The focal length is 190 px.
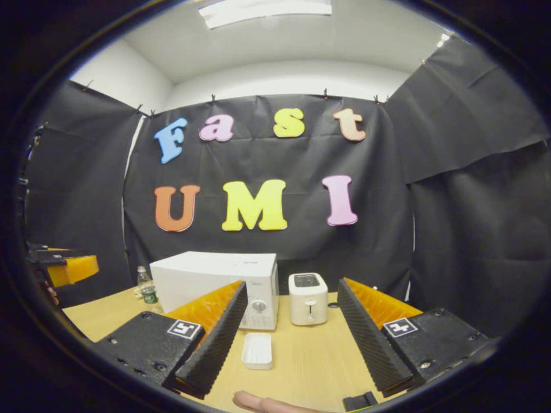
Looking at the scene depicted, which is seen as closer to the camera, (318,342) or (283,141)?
(318,342)

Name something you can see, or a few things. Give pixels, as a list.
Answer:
- table [306, 355]

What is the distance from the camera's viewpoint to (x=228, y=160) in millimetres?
1060

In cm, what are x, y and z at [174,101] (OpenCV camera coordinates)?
(-94.2, -109.0, 122.9)

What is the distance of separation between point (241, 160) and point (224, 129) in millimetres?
299

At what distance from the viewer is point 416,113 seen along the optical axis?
2.248ft

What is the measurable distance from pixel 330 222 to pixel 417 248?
0.54 metres

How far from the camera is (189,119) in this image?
1106 mm

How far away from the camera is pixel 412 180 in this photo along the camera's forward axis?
32.42 inches

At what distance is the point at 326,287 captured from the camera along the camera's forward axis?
0.54m

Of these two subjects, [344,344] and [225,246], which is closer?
[344,344]

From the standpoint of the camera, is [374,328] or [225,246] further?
[225,246]

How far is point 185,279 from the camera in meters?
0.51

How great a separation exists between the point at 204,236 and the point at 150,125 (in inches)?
44.18

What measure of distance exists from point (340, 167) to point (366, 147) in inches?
9.64

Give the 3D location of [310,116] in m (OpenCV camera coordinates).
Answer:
(0.227, -0.689, 1.082)

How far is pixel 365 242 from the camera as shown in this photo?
36.01 inches

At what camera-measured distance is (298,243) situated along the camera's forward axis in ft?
3.13
